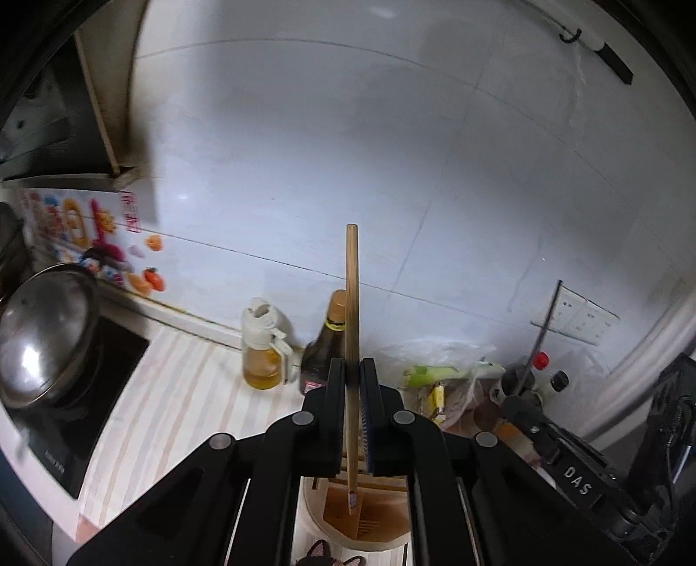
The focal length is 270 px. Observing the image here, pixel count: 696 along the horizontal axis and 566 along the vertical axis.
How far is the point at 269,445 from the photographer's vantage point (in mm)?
65

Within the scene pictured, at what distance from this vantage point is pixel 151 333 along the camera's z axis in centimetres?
46.5

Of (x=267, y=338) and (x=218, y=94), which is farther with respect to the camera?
(x=267, y=338)

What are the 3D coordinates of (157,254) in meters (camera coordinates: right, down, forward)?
(-0.353, -0.075, 0.391)

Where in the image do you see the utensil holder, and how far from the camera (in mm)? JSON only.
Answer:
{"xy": [322, 518], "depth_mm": 179}

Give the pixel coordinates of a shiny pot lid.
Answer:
(44, 344)

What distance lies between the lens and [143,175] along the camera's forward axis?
29.0 cm

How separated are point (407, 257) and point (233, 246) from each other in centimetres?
25.3

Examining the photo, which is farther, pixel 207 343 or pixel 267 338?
pixel 207 343

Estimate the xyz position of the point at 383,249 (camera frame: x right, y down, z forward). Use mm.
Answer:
(44, -62, 347)

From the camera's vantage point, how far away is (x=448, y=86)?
202mm

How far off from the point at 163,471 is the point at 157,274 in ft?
1.200

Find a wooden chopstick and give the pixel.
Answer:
(351, 279)

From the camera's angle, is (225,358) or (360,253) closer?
(360,253)

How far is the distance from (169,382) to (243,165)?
0.411 metres

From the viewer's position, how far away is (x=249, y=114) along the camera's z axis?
0.790ft

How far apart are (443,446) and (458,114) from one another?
298 millimetres

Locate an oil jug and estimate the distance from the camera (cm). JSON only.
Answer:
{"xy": [263, 348], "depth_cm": 38.9}

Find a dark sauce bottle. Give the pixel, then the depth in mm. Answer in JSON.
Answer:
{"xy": [322, 348], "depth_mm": 401}

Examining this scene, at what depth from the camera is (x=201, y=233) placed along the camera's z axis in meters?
0.356

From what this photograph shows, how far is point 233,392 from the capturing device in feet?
1.450

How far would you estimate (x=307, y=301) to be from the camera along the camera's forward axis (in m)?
0.424
